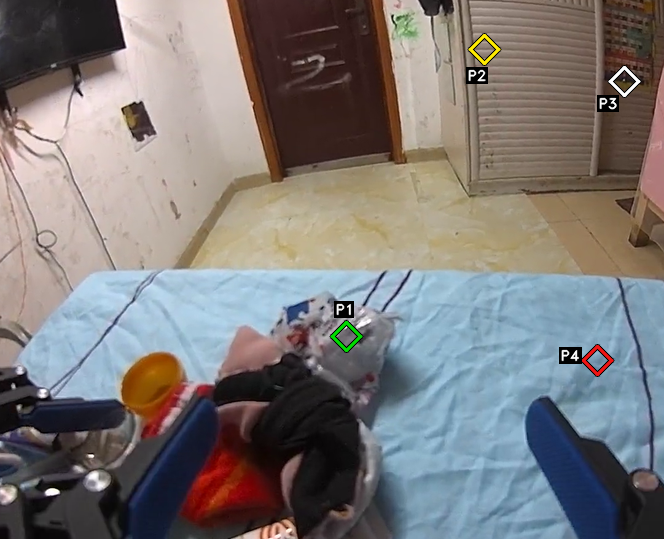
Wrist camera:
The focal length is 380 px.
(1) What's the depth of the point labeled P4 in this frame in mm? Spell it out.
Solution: one hundred fifty-five millimetres
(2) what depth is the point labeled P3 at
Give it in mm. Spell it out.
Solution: one thousand three hundred sixty-four millimetres
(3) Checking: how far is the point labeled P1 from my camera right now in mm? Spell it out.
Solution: one hundred seventy-eight millimetres
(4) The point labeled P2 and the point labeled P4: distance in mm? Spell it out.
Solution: one thousand seven hundred twenty-seven millimetres
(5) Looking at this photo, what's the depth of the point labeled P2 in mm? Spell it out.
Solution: one thousand four hundred ten millimetres
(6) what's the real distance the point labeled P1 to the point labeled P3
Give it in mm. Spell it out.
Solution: two thousand one hundred eighty-eight millimetres
